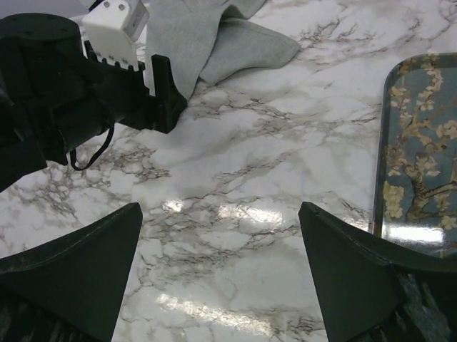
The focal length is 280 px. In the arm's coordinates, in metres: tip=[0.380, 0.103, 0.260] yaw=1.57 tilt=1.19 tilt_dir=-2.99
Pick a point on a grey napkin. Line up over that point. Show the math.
Grey napkin: at (208, 40)
Where the gripper would land: (290, 236)
Gap right in the picture ≈ -0.104 m
Gap up in the picture ≈ 0.314 m
Picture right, in the arm's axes = (cos(yaw), sin(yaw)) = (cos(1.57), sin(1.57)) = (0.001, 1.000)
Picture up, in the arm's axes = (-sin(yaw), cos(yaw)) = (-1.000, 0.001)
Move = gap right × picture right + gap up × picture up = -0.104 × (0.001, 1.000) + 0.314 × (-1.000, 0.001) = (-0.314, -0.104) m
Goal = tip + move = (0.380, 0.103) + (-0.314, -0.104) = (0.066, -0.001) m
Length of the move = √((-0.314)² + (-0.104)²) = 0.331 m
Lined up before the move (within 0.02 m)? 0.331 ≥ 0.02, so no
